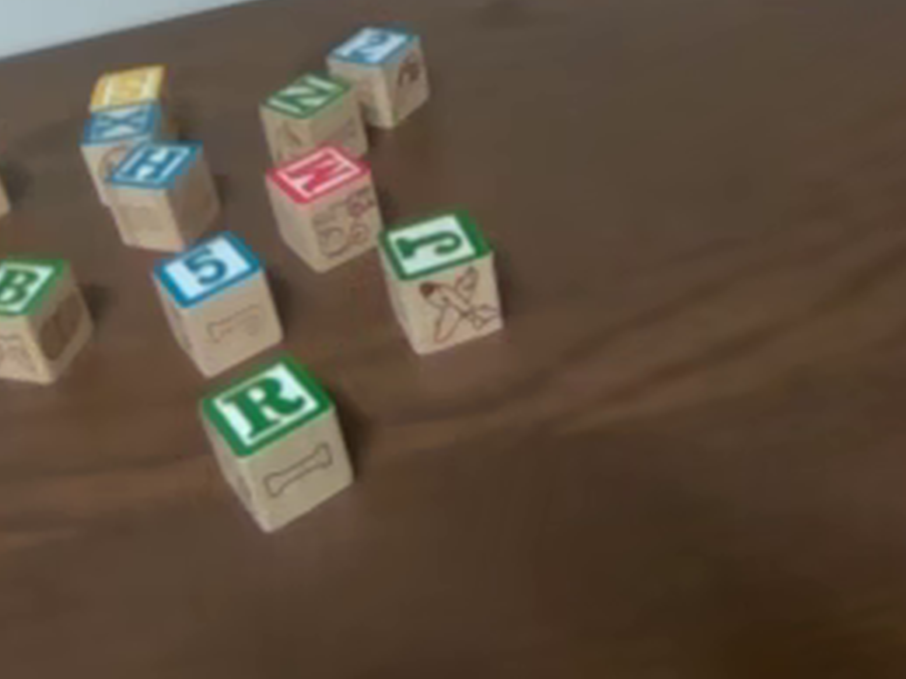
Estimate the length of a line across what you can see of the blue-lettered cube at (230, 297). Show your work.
Real size ~ 3.3 cm
Opposite edges: (171, 327), (265, 280)
Apparent size = sqrt((265 - 171)**2 + (327 - 280)**2) = 105 px
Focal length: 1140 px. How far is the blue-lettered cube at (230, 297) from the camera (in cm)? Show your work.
Distance = focal length * real size / apparent size = 1140 * 3.3 / 105 = 35.8 cm
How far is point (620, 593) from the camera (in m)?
0.276
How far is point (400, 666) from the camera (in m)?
0.272
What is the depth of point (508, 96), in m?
0.482
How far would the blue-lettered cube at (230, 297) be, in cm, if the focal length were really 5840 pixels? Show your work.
Distance = focal length * real size / apparent size = 5840 * 3.3 / 105 = 183.5 cm
